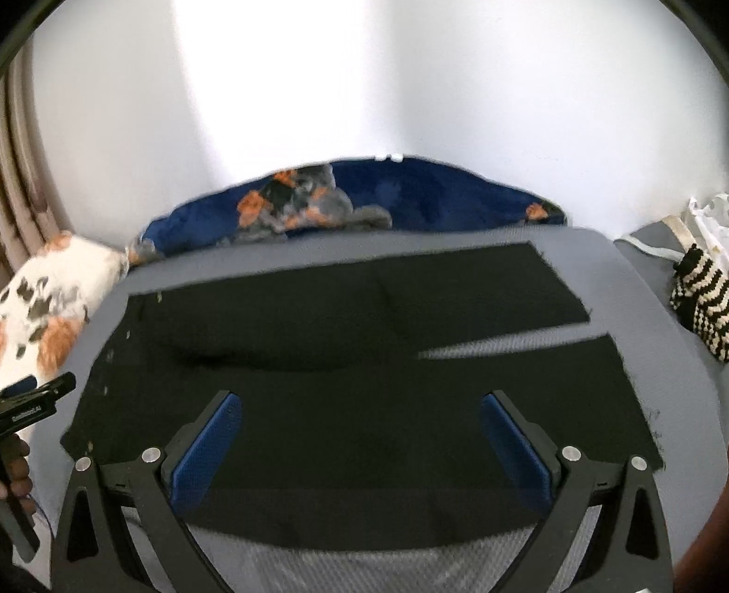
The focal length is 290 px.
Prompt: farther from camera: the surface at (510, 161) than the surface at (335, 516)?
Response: yes

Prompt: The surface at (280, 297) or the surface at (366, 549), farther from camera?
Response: the surface at (280, 297)

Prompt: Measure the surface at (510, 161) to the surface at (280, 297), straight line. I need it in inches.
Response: approximately 20.1in

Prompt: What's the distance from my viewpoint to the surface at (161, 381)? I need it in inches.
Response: approximately 11.6in

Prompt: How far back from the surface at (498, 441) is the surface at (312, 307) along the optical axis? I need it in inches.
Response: approximately 11.2in

